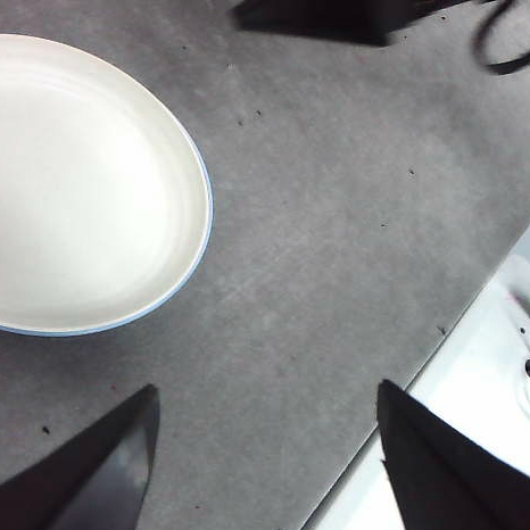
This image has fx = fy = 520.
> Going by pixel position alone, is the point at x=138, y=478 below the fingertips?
Yes.
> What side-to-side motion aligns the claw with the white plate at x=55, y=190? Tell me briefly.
About 13.6 centimeters left.
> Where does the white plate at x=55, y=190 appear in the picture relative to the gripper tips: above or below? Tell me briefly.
The white plate at x=55, y=190 appears above the gripper tips in the picture.
